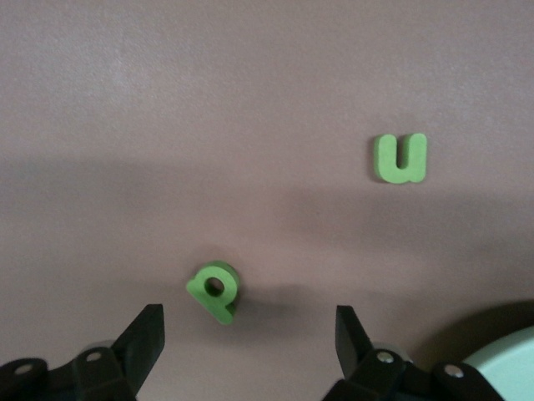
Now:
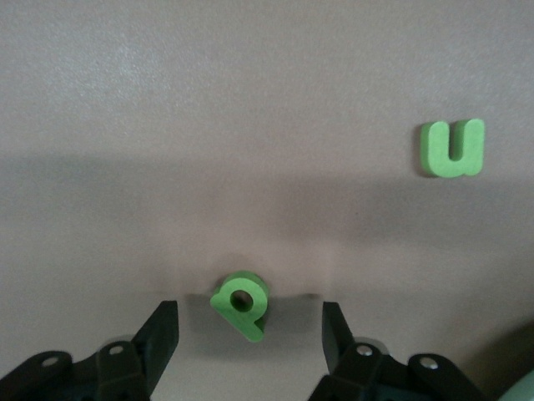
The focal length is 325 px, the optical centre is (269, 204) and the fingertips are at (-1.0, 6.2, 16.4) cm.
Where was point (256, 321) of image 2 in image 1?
[227, 306]
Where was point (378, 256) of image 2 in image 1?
[337, 251]
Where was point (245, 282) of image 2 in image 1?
[218, 271]
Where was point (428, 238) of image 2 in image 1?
[381, 237]
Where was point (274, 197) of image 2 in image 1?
[246, 196]
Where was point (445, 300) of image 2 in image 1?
[396, 293]
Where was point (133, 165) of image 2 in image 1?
[122, 164]
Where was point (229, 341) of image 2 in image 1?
[200, 322]
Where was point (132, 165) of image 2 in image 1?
[121, 164]
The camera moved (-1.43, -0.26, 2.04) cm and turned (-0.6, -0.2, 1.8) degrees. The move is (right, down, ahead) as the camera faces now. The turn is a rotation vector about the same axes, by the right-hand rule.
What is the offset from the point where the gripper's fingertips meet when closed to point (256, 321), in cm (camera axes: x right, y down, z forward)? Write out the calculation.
In image 1: (227, 306)
Lens distortion: small
With the camera's turn undone = (227, 306) rotated by (0.6, 0.2, -1.8) degrees = (231, 303)
Disparity in x = 231 - 256 = -25 px
Pixels from centre = 231 - 269 = -38 px
Depth = (focal length · move right - pixels from centre · move ahead) / disparity = (325 · (-1.43) - (-38) · 2.04) / (-25) = (-464.75 - (-77.52)) / (-25) = -387.23 / (-25) = 15.5 cm
Right of the camera = (x - centre x) · depth / focal length = (256 - 269) · 15.5 / 325 = -0.6 cm
Down from the camera = (y - centre y) · depth / focal length = (321 - 204) · 15.5 / 325 = 5.6 cm
From the fingertips = (right, down, depth) - fingertips = (-0.6, 5.6, 15.5) - (-1.0, 6.2, 16.4) = (0.4, -0.6, -0.9) cm
Would the fingertips close on that exact spot? yes
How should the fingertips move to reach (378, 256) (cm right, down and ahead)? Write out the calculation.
In image 1: (337, 251)
Lens distortion: small
With the camera's turn undone = (337, 251) rotated by (0.6, 0.2, -1.8) degrees = (339, 245)
Disparity in x = 339 - 378 = -39 px
Pixels from centre = 339 - 269 = 70 px
Depth = (focal length · move right - pixels from centre · move ahead) / disparity = (325 · (-1.43) - 70 · 2.04) / (-39) = (-464.75 - 142.8) / (-39) = -607.55 / (-39) = 15.6 cm
Right of the camera = (x - centre x) · depth / focal length = (378 - 269) · 15.6 / 325 = 5.2 cm
Down from the camera = (y - centre y) · depth / focal length = (256 - 204) · 15.6 / 325 = 2.5 cm
From the fingertips = (right, down, depth) - fingertips = (5.2, 2.5, 15.6) - (-1.0, 6.2, 16.4) = (6.2, -3.7, -0.8) cm
Would the fingertips close on that exact spot? no
